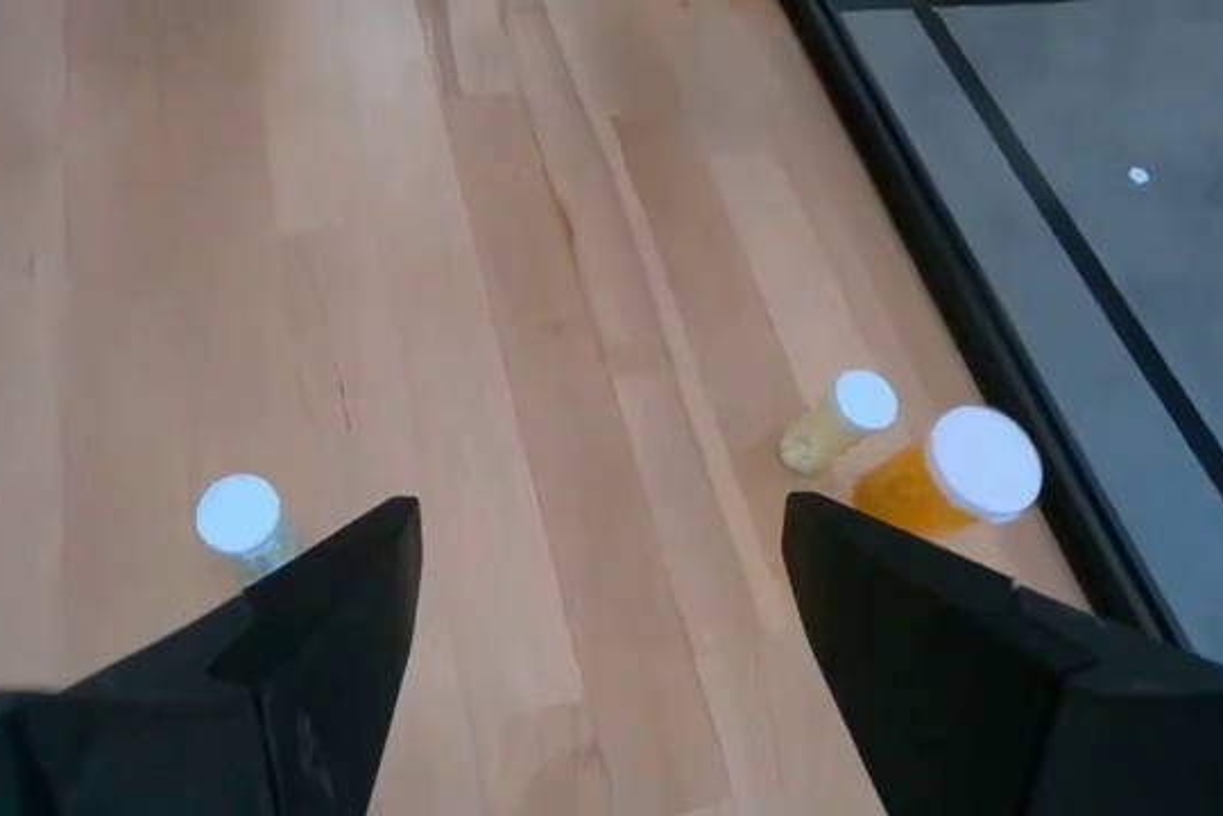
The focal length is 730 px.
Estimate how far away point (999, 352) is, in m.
0.372
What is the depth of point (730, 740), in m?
0.292
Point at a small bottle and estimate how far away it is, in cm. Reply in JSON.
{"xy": [857, 409], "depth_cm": 29.3}
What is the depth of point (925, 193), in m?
0.412
